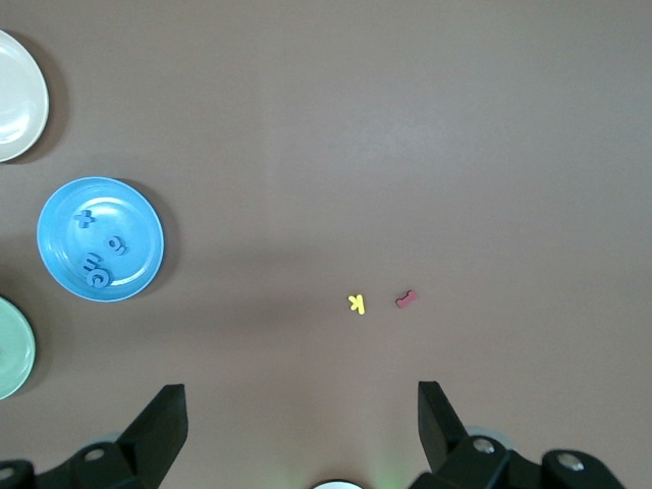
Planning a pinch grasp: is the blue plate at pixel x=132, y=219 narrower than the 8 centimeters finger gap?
No

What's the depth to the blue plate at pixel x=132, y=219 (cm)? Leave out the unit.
62.6

